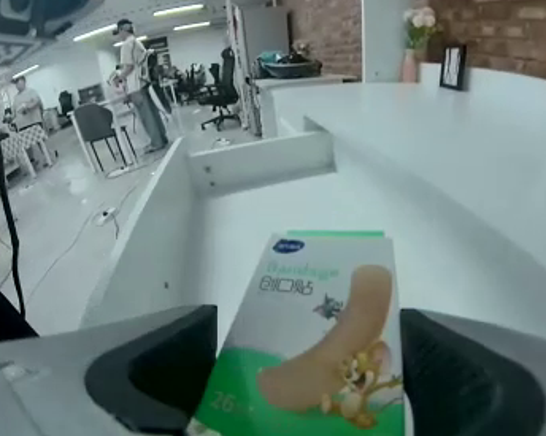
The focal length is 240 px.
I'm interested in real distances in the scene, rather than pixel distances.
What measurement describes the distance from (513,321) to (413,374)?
0.614ft

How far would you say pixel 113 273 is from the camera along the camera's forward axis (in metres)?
0.152

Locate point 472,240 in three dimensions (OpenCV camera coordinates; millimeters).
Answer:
(186, 26, 182)

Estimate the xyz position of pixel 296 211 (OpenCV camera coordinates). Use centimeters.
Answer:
(3.6, -1.0, 37.7)

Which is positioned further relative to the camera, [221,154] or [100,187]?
[100,187]

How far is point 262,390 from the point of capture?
0.071m

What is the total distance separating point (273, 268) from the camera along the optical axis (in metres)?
0.108

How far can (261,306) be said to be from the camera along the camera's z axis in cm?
9.8

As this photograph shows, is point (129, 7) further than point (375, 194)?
Yes

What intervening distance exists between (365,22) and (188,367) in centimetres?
102.2

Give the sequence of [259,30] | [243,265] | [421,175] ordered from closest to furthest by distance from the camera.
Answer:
[421,175] < [243,265] < [259,30]

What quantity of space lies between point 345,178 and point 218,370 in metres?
0.402

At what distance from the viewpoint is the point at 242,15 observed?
213.5 cm

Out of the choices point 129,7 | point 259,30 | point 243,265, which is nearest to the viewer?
point 243,265

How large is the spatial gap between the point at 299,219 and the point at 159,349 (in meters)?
0.310

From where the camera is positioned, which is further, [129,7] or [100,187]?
[129,7]

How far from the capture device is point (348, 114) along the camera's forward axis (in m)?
0.363

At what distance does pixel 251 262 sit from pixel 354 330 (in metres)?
0.233

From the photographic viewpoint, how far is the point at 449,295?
0.703 feet

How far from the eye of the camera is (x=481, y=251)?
0.173 m

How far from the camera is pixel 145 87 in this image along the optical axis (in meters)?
2.619

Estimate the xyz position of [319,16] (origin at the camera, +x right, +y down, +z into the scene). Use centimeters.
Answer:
(34.4, -169.6, 159.6)

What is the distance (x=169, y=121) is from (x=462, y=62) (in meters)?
3.362
